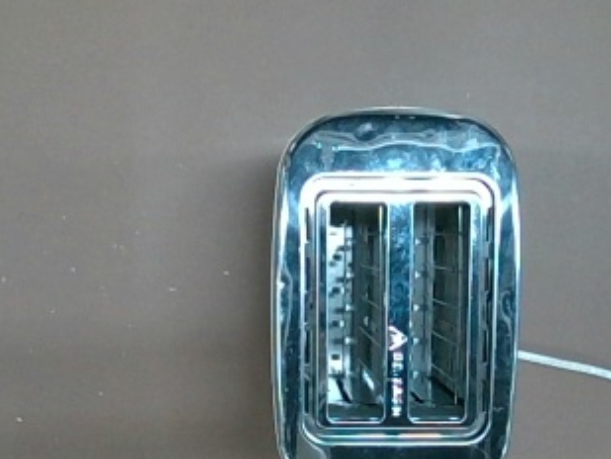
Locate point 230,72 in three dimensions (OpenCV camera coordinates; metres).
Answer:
(-0.063, -0.129, 0.648)

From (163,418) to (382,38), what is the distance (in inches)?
14.55

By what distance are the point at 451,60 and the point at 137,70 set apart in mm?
261

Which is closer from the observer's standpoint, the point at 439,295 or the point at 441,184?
the point at 441,184

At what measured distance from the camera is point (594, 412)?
0.66 m

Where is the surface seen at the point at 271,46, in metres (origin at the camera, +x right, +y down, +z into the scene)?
(-0.028, -0.149, 0.650)

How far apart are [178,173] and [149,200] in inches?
1.34

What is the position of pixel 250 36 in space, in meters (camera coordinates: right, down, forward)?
(-0.046, -0.157, 0.649)

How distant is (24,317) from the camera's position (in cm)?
64.0

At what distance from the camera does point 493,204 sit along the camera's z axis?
1.567 feet

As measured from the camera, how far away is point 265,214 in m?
0.65

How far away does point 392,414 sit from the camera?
474mm

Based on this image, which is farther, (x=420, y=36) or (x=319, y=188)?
(x=420, y=36)

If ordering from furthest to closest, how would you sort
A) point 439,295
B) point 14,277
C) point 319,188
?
1. point 14,277
2. point 439,295
3. point 319,188

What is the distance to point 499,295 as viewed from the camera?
0.48 m

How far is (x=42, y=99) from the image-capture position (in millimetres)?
641

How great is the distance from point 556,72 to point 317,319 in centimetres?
33.4

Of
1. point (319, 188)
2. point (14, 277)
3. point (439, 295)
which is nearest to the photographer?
point (319, 188)

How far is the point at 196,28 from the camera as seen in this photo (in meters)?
0.65

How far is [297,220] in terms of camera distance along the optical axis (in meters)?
0.47

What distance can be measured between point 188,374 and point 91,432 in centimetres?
9.8

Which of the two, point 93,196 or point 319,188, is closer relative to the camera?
point 319,188

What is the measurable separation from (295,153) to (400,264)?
93 mm
